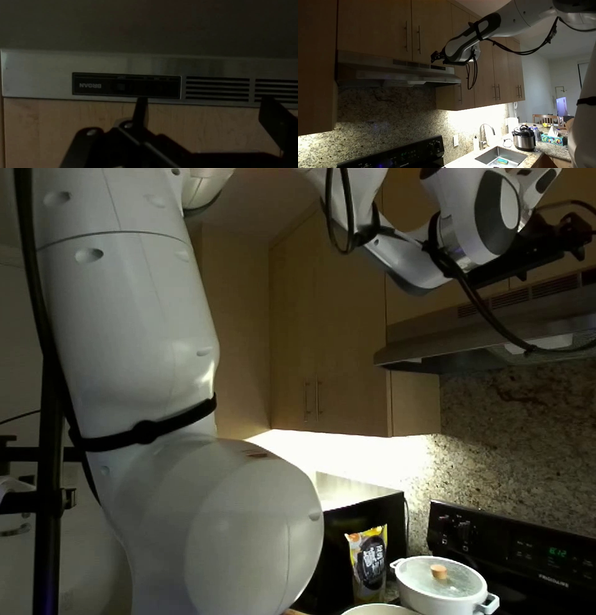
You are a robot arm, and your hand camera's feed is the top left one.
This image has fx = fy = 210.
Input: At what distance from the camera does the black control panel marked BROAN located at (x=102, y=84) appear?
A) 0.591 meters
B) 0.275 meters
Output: B) 0.275 meters
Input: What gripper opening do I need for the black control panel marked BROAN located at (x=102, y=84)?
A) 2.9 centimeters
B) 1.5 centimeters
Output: A) 2.9 centimeters
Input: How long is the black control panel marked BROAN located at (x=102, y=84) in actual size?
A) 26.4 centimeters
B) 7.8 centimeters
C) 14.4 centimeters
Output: C) 14.4 centimeters
